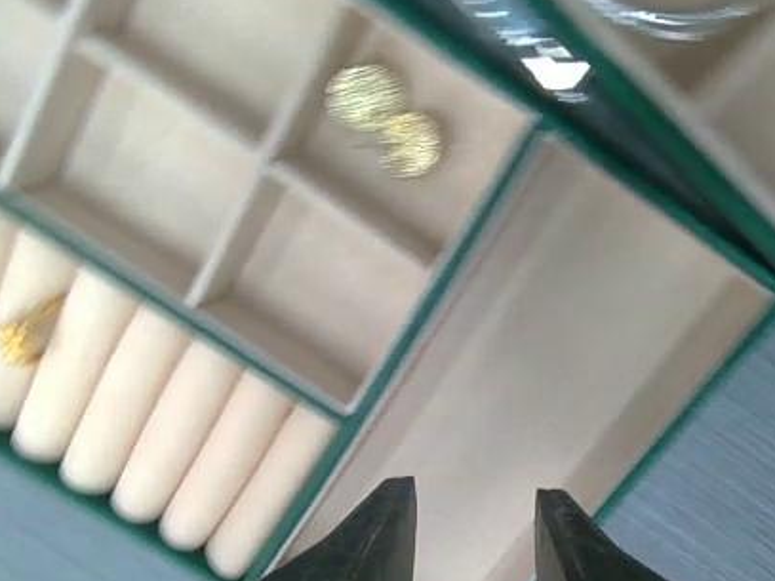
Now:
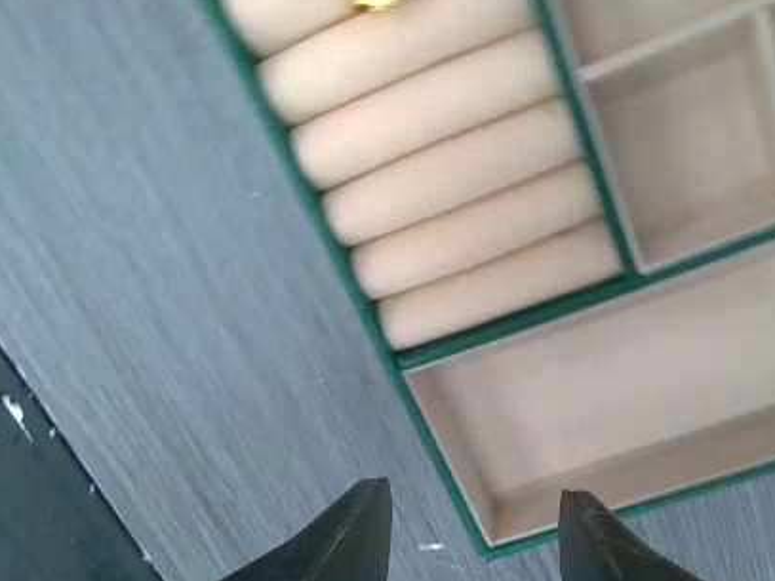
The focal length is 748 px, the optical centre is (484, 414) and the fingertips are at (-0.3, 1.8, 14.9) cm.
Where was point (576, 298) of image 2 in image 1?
[325, 460]
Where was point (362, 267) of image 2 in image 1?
[168, 534]
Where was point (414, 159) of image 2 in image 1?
[144, 437]
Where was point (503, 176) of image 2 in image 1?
[204, 413]
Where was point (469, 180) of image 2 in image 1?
[185, 430]
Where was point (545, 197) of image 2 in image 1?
[242, 410]
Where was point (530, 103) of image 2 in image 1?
[178, 351]
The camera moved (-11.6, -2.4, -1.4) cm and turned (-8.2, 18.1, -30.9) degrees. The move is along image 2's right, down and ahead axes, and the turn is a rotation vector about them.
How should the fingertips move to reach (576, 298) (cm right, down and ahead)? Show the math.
In image 1: (325, 460)
Lens distortion: small
Corrected for the turn = (325, 460) rotated by (8.2, -18.1, 30.9) degrees = (89, 187)
Shift in x = 89 - 576 = -487 px
Pixels from centre = 89 - 484 = -395 px
Depth = (focal length * move right - pixels from centre * move ahead) / shift = (748 * (-11.6) - (-395) * (-1.4)) / (-487) = (-8676.8 - 553) / (-487) = -9229.8 / (-487) = 19.0 cm
Right of the camera = (x - centre x) * depth / focal length = (576 - 484) * 19.0 / 748 = 2.3 cm
Down from the camera = (y - centre y) * depth / focal length = (298 - 414) * 19.0 / 748 = -2.9 cm
Offset = (right, down, depth) - fingertips = (2.3, -2.9, 19.0) - (-0.3, 1.8, 14.9) = (2.6, -4.7, 4.1) cm
Would the fingertips close on that exact spot? no
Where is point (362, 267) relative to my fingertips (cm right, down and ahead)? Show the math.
In image 1: (168, 534)
Lens distortion: small
Corrected for the turn = (168, 534) rotated by (8.2, -18.1, 30.9) degrees = (-148, 153)
Shift in x = -148 - 362 = -510 px
Pixels from centre = -148 - 484 = -632 px
Depth = (focal length * move right - pixels from centre * move ahead) / shift = (748 * (-11.6) - (-632) * (-1.4)) / (-510) = (-8676.8 - 884.8) / (-510) = -9561.6 / (-510) = 18.7 cm
Right of the camera = (x - centre x) * depth / focal length = (362 - 484) * 18.7 / 748 = -3.1 cm
Down from the camera = (y - centre y) * depth / focal length = (267 - 414) * 18.7 / 748 = -3.7 cm
Offset = (right, down, depth) - fingertips = (-3.1, -3.7, 18.7) - (-0.3, 1.8, 14.9) = (-2.8, -5.5, 3.8) cm
Would the fingertips close on that exact spot? no
